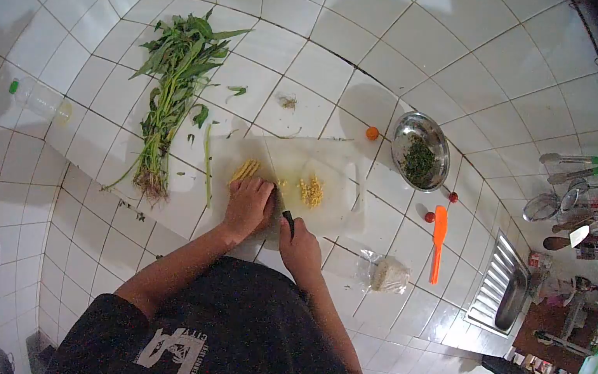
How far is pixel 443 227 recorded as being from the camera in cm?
64.2

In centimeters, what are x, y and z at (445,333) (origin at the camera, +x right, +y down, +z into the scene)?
(57.3, 52.7, 64.8)

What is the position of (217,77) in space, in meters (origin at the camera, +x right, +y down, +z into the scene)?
(-0.198, -0.281, 0.530)

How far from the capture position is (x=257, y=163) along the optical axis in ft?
1.746

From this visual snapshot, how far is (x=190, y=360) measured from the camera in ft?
0.510

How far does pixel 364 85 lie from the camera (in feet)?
2.017

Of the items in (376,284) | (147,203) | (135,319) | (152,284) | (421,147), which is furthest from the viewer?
(421,147)

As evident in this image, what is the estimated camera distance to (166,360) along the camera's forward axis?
145 mm

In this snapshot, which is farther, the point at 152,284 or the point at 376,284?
the point at 376,284

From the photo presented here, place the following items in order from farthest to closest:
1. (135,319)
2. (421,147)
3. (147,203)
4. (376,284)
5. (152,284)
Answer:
(421,147), (376,284), (147,203), (152,284), (135,319)

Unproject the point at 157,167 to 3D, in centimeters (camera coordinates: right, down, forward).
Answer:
(-32.7, -5.2, 48.6)

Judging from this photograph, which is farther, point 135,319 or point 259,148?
point 259,148

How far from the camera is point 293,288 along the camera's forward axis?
15.78 inches

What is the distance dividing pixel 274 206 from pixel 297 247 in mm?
100

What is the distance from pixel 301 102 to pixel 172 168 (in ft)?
1.143

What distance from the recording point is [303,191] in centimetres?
55.2

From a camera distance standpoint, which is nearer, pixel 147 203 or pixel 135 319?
pixel 135 319

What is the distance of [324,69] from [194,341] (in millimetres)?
649

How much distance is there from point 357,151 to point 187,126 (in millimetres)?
422

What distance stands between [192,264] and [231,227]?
119 millimetres

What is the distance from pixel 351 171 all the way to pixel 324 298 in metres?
0.309

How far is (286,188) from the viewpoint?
1.782 feet

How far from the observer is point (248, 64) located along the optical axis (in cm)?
54.9
